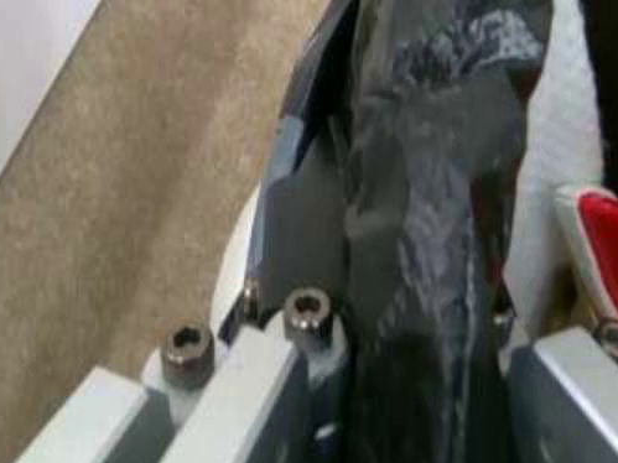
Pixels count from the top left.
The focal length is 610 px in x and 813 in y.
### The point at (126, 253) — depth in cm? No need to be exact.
The estimated depth of the point at (126, 253) from the camera is 51 cm.

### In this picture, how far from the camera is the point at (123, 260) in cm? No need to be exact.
As far as I can tell, the point at (123, 260) is 51 cm from the camera.

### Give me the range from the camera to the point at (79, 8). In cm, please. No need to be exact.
Relative to the camera, the point at (79, 8) sits at a depth of 52 cm.

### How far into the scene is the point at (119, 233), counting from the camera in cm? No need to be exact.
From the lens, the point at (119, 233) is about 52 cm away.

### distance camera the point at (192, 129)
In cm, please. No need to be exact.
Measured from the camera, the point at (192, 129) is 56 cm away.

